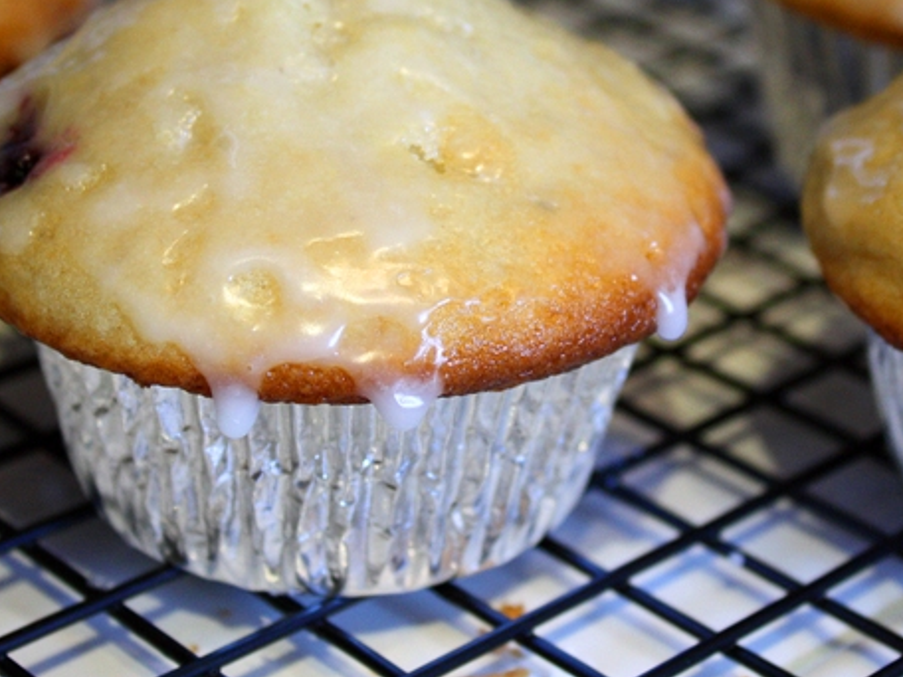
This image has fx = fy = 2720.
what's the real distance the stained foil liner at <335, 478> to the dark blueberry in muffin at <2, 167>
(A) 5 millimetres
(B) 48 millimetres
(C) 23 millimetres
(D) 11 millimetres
B

